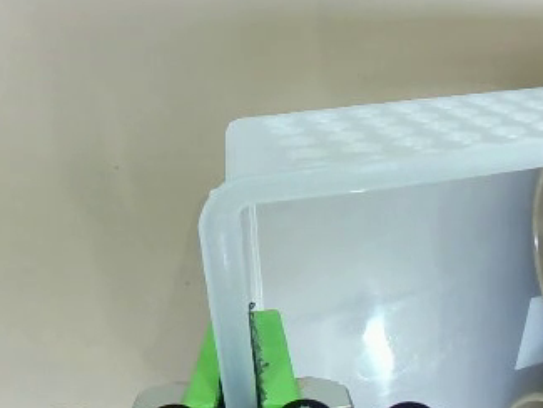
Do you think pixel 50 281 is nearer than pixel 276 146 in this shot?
No

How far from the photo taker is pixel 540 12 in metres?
0.191

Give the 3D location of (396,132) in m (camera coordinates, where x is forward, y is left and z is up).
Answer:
(0.134, -0.028, 0.016)

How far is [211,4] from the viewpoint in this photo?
0.188 metres

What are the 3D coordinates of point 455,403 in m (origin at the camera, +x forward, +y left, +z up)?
(0.245, -0.080, -0.086)

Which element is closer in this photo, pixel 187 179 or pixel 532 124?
pixel 532 124

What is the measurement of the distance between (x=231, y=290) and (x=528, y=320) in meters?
0.166

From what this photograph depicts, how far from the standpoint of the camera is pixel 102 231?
22.2 cm

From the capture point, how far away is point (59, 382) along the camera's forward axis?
0.834 ft

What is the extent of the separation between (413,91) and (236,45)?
0.205 ft

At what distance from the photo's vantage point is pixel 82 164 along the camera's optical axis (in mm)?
211

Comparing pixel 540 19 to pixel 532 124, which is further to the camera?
pixel 540 19

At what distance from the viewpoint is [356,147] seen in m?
0.123

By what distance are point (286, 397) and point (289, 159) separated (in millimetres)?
46

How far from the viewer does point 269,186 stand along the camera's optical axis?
10.7cm

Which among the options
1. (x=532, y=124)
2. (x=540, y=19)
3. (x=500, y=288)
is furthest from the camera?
(x=500, y=288)

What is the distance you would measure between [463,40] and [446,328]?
4.40 inches

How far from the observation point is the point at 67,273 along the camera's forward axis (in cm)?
22.9

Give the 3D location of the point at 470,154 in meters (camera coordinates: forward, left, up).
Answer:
(0.111, -0.038, 0.009)

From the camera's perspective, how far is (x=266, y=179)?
0.107m

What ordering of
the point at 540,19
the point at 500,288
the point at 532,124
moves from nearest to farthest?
1. the point at 532,124
2. the point at 540,19
3. the point at 500,288

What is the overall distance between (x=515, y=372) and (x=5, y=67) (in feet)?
0.774
